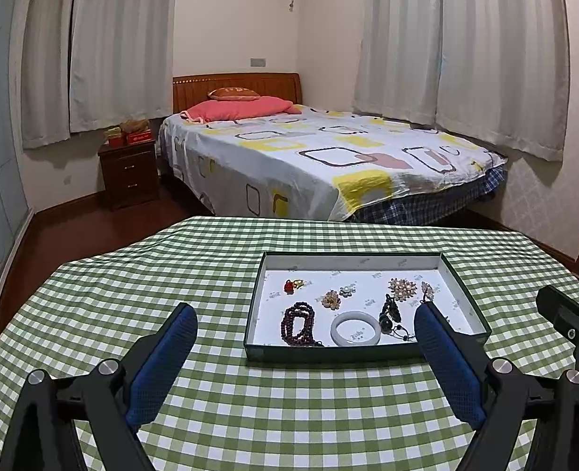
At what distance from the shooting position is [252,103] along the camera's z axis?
86.36 inches

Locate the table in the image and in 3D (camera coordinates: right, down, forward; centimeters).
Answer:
[259, 442], at (-3.5, 21.5, 24.6)

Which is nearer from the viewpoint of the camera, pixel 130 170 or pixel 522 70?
pixel 522 70

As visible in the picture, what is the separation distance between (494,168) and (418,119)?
0.684 m

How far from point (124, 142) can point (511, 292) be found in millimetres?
2420

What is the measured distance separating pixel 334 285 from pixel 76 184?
2490 millimetres

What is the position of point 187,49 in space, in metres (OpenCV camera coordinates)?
(-0.953, -1.662, 2.114)

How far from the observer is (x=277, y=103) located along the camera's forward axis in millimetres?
2297

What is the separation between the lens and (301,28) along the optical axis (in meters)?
2.562

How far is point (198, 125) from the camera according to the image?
181.0 cm

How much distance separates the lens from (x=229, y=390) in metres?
0.305

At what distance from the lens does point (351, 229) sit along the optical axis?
2.268 ft

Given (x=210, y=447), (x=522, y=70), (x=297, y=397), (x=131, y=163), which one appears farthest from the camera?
(x=131, y=163)

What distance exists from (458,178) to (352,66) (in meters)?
1.713

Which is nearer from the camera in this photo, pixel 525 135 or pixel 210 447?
pixel 210 447

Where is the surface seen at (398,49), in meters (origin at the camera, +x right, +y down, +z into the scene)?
(0.782, -1.367, 1.712)

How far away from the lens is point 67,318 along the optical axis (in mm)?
373

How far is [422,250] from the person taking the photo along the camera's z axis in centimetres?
59.9
